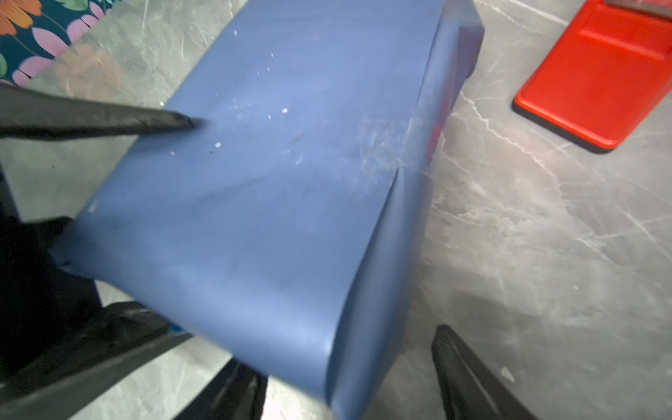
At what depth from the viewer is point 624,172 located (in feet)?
0.443

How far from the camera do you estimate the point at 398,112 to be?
0.084 metres

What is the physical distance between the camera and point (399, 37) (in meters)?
0.100

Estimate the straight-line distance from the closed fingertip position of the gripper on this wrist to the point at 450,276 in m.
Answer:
0.068

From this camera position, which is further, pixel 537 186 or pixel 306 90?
pixel 537 186

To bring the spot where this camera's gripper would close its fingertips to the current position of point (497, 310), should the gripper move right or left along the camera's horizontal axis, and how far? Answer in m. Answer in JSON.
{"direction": "right", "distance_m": 0.075}

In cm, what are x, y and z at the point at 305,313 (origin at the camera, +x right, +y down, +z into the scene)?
(-1.1, 2.6, 5.8)

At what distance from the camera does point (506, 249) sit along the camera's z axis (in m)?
0.131

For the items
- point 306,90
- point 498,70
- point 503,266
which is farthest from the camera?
point 498,70

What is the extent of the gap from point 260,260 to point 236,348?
0.074ft

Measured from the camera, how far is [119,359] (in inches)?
3.40

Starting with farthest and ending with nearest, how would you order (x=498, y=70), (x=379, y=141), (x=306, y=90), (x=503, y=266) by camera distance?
(x=498, y=70)
(x=503, y=266)
(x=306, y=90)
(x=379, y=141)

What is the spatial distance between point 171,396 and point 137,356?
0.069 meters

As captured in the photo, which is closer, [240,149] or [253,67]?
[240,149]

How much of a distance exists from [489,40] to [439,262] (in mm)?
185

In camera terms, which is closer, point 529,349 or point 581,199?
point 529,349

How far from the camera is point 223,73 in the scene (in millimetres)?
120

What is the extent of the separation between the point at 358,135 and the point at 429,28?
0.186 ft

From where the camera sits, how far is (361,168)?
0.248 feet

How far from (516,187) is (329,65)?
12.7 cm

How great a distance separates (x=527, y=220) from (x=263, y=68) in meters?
0.162

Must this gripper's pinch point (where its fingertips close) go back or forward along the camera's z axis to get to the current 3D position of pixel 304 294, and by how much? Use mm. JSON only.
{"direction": "back", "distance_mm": 35}

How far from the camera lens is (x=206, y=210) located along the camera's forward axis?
83 mm

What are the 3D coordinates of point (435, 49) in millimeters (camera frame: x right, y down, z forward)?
(33, -58, 94)

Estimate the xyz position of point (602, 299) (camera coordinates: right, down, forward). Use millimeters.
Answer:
(122, 44, 114)

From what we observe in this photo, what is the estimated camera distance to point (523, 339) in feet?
0.372

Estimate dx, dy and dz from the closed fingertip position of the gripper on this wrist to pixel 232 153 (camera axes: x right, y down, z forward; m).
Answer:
(-0.047, -0.069, 0.000)
